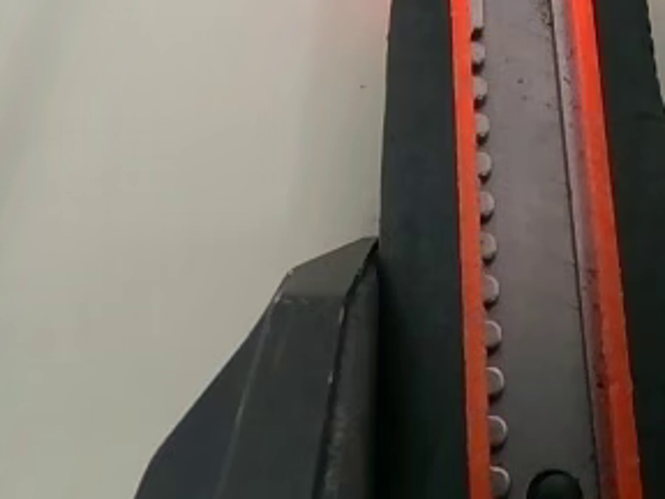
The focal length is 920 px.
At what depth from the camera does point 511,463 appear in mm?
84

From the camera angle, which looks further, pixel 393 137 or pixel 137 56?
pixel 137 56

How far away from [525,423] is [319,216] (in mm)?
33

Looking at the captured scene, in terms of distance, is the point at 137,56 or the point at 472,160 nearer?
the point at 472,160

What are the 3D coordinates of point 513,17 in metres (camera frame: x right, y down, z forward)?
(0.022, -0.028, 0.109)

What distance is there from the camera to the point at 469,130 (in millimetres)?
98

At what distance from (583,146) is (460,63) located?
0.02m

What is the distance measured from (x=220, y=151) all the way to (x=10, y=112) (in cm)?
3.0

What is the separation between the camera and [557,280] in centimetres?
9.1

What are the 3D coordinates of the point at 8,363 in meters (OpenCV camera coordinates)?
(-0.036, 0.013, 0.109)

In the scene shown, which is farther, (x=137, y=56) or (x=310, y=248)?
(x=137, y=56)

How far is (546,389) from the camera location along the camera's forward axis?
86 mm

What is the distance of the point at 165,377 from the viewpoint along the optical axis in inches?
4.01

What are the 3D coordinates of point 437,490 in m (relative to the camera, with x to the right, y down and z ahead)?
(0.009, 0.021, 0.079)

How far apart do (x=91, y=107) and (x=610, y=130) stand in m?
0.07

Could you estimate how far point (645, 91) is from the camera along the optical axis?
9.5cm

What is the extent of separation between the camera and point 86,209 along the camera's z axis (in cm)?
11.5

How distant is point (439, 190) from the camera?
0.309 ft

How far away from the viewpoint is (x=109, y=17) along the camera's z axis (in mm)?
126

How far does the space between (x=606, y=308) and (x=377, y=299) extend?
22 millimetres

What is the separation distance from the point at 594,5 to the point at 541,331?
0.04 meters
